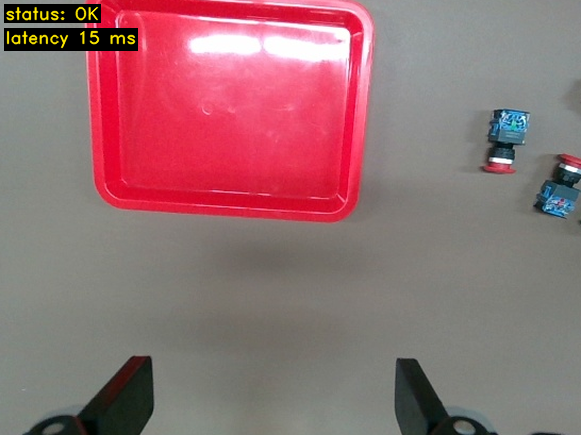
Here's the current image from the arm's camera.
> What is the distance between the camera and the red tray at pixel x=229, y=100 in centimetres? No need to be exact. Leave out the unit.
51
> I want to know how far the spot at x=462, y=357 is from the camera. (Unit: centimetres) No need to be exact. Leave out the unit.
61
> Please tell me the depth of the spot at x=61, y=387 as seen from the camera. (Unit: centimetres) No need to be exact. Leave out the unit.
63
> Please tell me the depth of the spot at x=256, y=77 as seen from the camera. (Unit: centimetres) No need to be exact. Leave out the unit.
51
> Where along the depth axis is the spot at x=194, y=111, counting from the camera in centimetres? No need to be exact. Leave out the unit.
52
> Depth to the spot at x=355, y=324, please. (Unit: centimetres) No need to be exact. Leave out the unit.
60
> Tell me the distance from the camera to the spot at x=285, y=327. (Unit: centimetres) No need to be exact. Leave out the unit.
60
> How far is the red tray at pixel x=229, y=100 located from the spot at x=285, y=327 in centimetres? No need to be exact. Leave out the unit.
32
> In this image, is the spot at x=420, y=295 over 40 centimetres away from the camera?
Yep
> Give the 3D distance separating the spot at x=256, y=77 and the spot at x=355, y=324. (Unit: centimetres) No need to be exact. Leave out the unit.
37
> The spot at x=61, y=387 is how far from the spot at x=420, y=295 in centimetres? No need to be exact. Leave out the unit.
56
